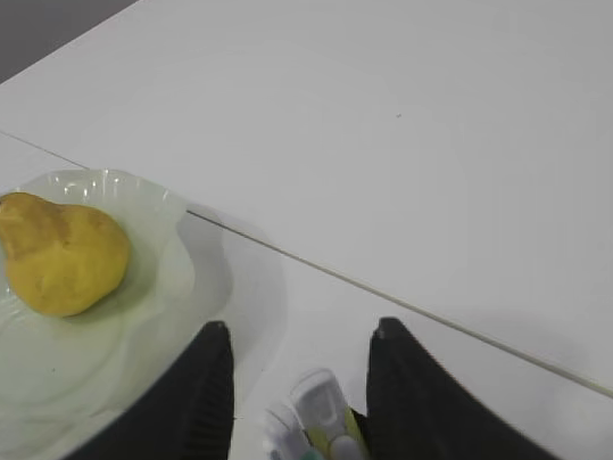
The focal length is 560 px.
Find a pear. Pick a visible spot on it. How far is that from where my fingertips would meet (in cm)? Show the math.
Where the fingertips would meet: at (295, 336), depth: about 12.1 cm
Pear: at (67, 251), depth: about 33.7 cm
Ahead = object depth - fingertip depth = 33.7 - 12.1 = 21.6 cm
Right of the fingertips: about -13.9 cm
Down from the fingertips: about -0.6 cm
Distance = sqrt(ahead^2 + right^2 + down^2) = sqrt(21.6^2 + (-13.9)^2 + (-0.6)^2) = 25.7 cm
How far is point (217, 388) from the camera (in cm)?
9.9
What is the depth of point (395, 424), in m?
0.093
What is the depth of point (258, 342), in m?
0.324
